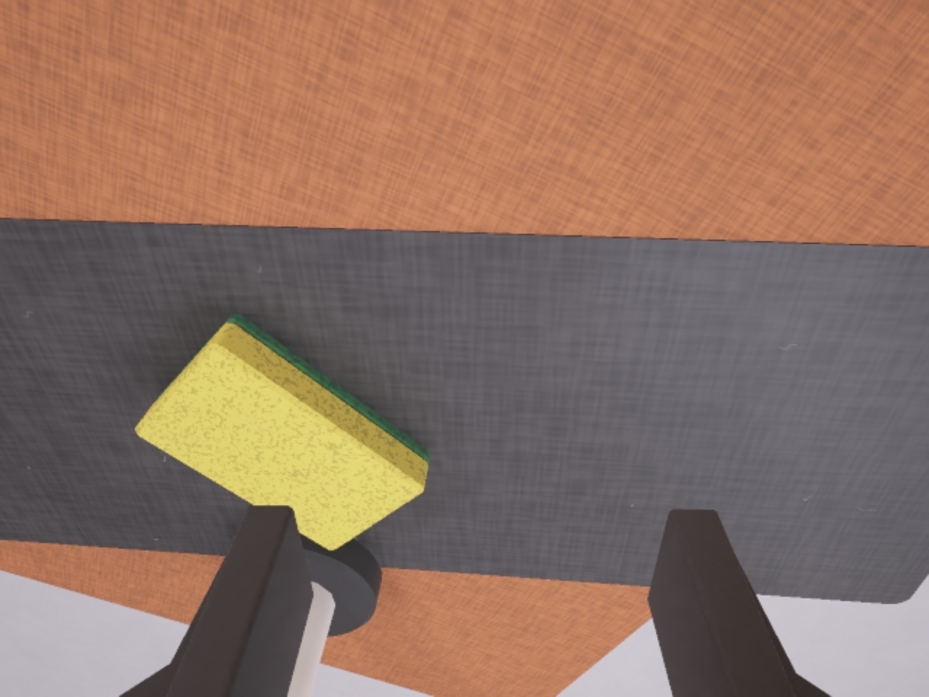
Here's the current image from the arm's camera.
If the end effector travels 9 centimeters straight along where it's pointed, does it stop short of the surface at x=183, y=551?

yes

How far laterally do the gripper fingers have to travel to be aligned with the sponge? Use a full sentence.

Centering the tool tip on the sponge calls for a sideways translation of 8.4 centimeters left.

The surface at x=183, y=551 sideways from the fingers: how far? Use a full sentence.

The lateral shift required before the jaws line up with the surface at x=183, y=551 is 17.7 centimeters left.

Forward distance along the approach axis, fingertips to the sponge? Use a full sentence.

The along-axis distance from the fingertips to the sponge works out to 13.0 centimeters.

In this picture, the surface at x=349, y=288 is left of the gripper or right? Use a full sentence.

Relative to the gripper, the surface at x=349, y=288 is on the left.

